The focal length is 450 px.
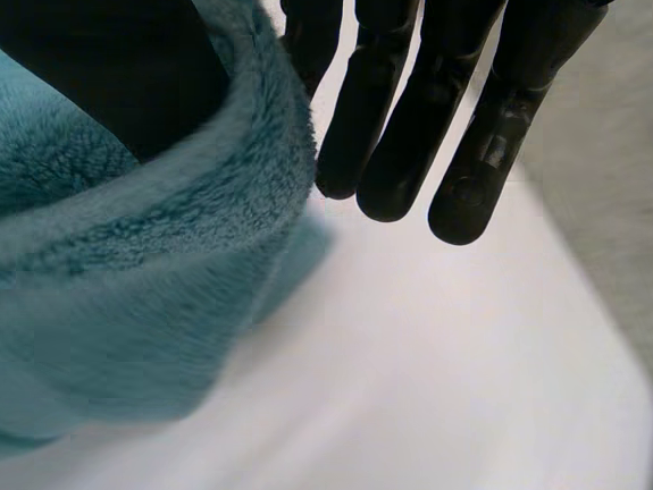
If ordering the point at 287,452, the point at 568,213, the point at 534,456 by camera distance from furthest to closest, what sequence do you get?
1. the point at 568,213
2. the point at 534,456
3. the point at 287,452

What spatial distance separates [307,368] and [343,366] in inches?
1.32

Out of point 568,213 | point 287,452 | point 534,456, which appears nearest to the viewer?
point 287,452

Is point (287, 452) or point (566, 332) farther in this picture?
point (566, 332)

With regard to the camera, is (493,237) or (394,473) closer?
(394,473)

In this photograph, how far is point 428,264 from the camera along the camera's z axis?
453mm

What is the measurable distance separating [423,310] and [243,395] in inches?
7.69

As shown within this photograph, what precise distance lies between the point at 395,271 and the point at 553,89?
1.137 feet

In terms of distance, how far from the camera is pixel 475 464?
0.397 meters

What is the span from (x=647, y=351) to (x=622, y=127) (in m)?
0.299

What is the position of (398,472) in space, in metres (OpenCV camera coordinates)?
(0.056, 0.178, 0.354)

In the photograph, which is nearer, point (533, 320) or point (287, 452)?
point (287, 452)

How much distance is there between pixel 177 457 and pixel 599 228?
568 millimetres

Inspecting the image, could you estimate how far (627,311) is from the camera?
59.9 cm

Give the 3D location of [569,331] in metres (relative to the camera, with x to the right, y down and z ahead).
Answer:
(0.295, 0.105, 0.547)

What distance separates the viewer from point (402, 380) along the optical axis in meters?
0.386

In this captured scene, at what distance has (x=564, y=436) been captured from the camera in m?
0.474

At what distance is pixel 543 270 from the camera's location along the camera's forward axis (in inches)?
22.20

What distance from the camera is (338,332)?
0.369 meters

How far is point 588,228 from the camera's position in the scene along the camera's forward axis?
0.595 metres

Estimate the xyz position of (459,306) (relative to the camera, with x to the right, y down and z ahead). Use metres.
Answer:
(0.135, 0.063, 0.457)

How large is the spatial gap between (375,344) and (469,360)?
114 millimetres

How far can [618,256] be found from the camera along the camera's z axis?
584 millimetres
